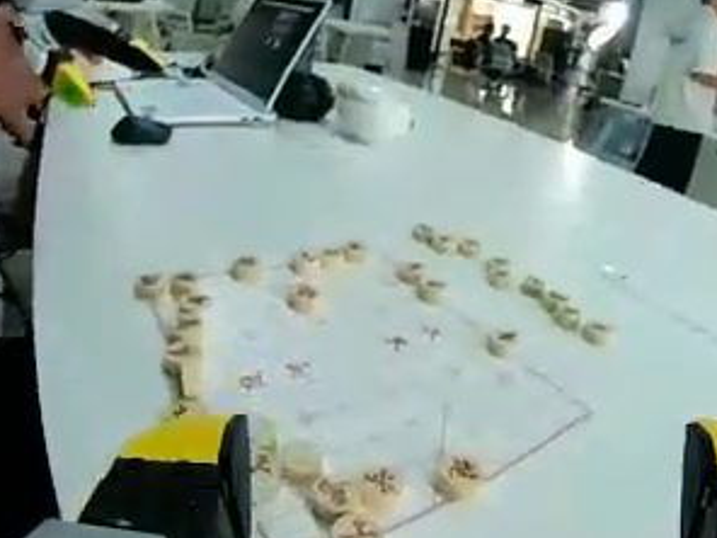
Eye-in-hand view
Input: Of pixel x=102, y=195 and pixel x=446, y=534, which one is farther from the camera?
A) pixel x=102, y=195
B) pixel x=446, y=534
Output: A)
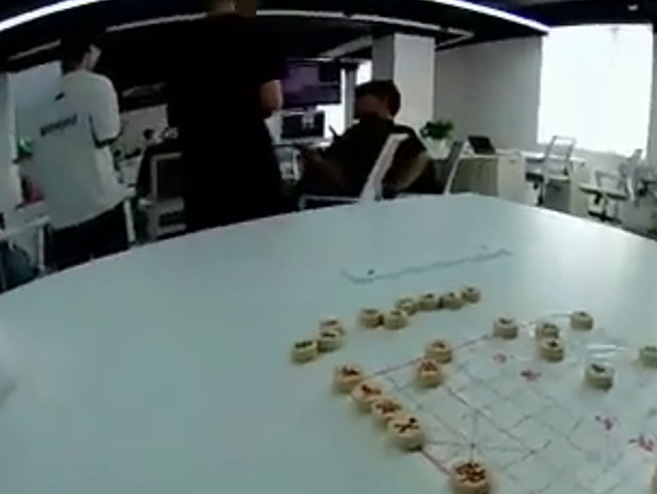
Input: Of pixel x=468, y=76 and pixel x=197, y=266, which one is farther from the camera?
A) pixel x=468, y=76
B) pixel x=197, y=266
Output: A)
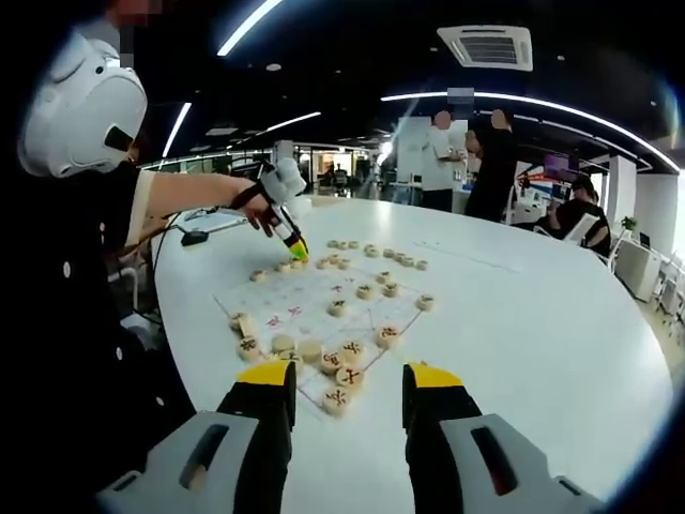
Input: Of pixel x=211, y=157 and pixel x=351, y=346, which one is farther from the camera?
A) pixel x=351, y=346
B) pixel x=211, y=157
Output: B)
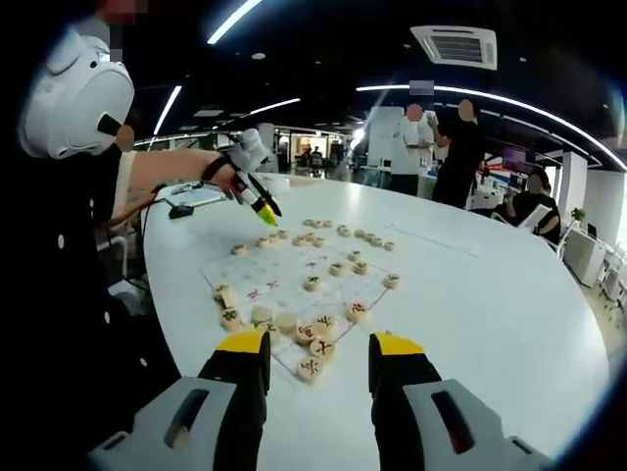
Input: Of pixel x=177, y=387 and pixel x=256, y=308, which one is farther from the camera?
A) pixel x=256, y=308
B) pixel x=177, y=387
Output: A)
